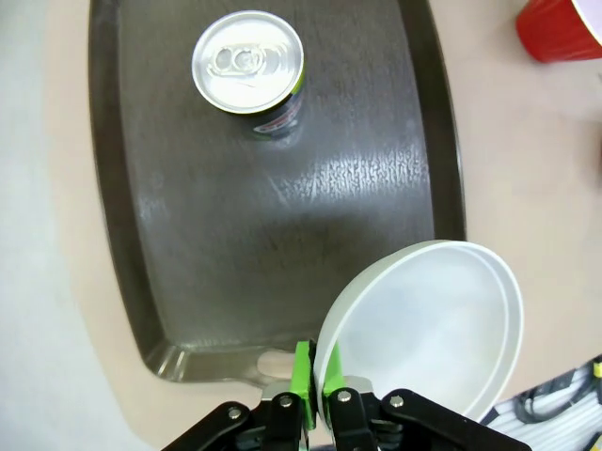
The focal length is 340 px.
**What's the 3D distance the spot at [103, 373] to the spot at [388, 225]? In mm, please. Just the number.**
331

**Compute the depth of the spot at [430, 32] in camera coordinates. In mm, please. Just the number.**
227

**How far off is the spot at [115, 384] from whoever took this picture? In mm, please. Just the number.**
306

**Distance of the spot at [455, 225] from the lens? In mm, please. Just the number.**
257

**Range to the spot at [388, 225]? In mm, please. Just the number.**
276

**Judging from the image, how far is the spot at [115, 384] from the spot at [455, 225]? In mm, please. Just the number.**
373

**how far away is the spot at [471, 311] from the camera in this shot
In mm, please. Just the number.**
147

